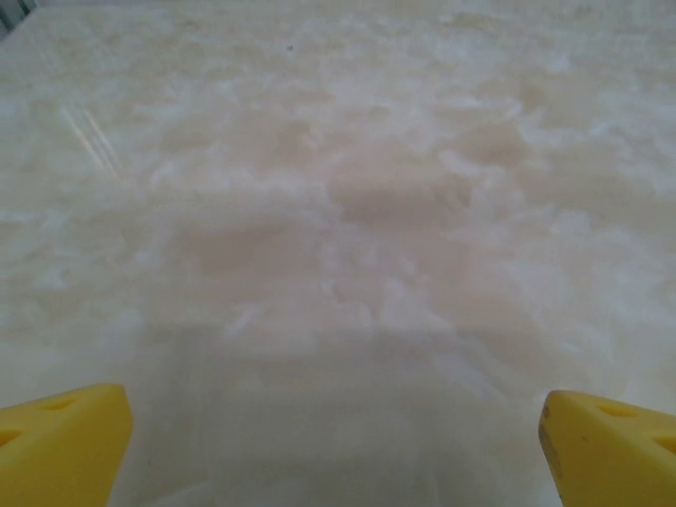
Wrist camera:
point (320,44) depth value = 30.4 centimeters
point (127,474) z distance from camera = 13.6 centimeters
depth reading for point (564,207) = 19.7 centimeters
camera proximity point (386,196) vs point (419,401) = point (419,401)
closest between point (588,195) and point (32,361) = point (32,361)
